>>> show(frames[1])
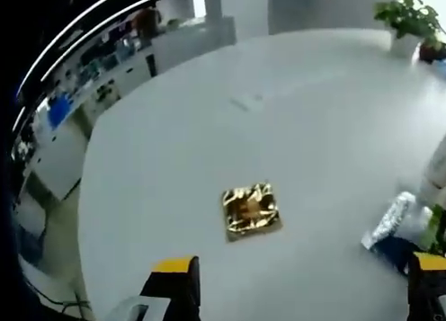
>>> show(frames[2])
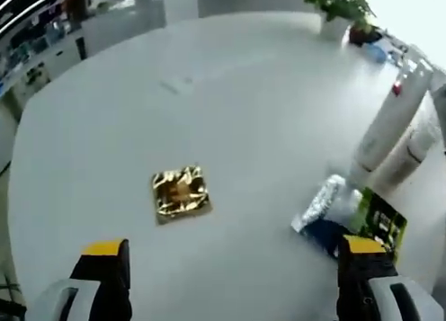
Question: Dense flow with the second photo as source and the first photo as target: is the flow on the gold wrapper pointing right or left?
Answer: right

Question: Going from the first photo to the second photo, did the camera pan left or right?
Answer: right

